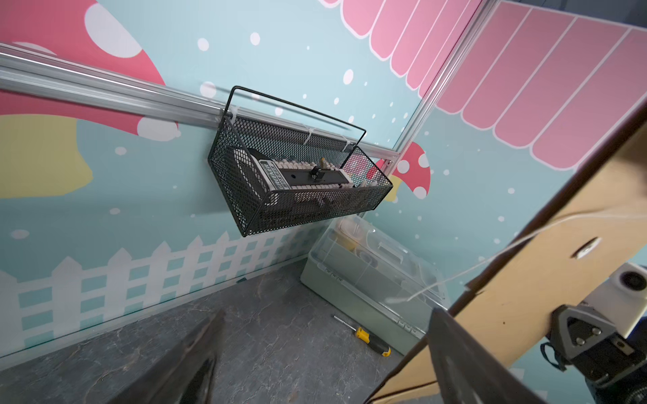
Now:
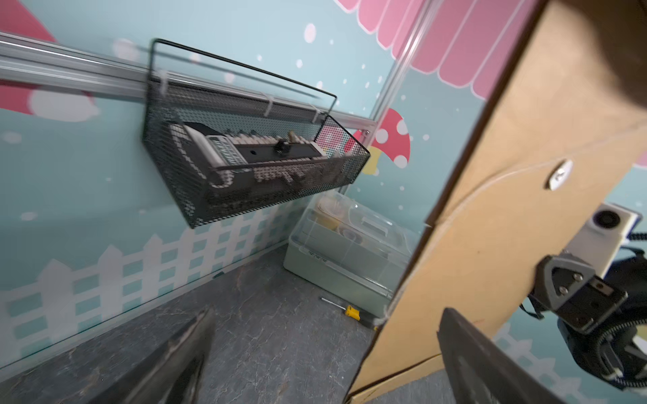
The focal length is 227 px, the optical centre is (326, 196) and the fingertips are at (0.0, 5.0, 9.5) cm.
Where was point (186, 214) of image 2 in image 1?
[240, 225]
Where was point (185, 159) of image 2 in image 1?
[243, 178]
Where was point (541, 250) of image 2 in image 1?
[559, 301]
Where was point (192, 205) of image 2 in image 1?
[245, 217]
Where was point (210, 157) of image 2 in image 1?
[262, 179]
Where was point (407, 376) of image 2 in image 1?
[419, 392]
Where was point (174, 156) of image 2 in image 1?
[234, 175]
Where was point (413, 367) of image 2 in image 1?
[422, 385]
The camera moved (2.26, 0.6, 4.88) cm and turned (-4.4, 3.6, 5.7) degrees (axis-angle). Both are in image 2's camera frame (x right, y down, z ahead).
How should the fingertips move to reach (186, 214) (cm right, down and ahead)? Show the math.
Same point in image 1: (240, 225)
Lens distortion: small
Corrected for the turn = (240, 225) rotated by (4.4, -3.6, -5.7) degrees = (227, 217)
Parallax in x = 227 - 186 = 41 px
Pixels from centre = 227 - 326 = -99 px
Depth = (focal length · move right - pixels from centre · move ahead) / parallax = (227 · 2.26 - (-99) · 4.88) / 41 = (513.02 - (-483.12)) / 41 = 996.14 / 41 = 24.3 cm
Right of the camera = (x - centre x) · depth / focal length = (186 - 326) · 24.3 / 227 = -15.0 cm
Down from the camera = (y - centre y) · depth / focal length = (214 - 196) · 24.3 / 227 = 1.9 cm
From the fingertips = (right, down, depth) - fingertips = (-15.0, 1.9, 24.3) - (0.0, 5.0, 9.5) = (-15.0, -3.1, 14.8) cm
If I closed now, would that point be between the fingertips? no
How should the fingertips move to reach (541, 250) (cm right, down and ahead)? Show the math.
Same point in image 1: (559, 301)
Lens distortion: small
Corrected for the turn = (559, 301) rotated by (4.4, -3.6, -5.7) degrees = (533, 254)
Parallax in x = 533 - 541 = -8 px, too small to triangulate
Depth by eye ≈ 23.2 cm
Right of the camera ≈ 22.0 cm
Down from the camera ≈ 5.2 cm
From the fingertips = (right, down, depth) - fingertips = (22.0, 5.2, 23.2) - (0.0, 5.0, 9.5) = (22.0, 0.2, 13.7) cm
If I closed now, would that point be between the fingertips? no
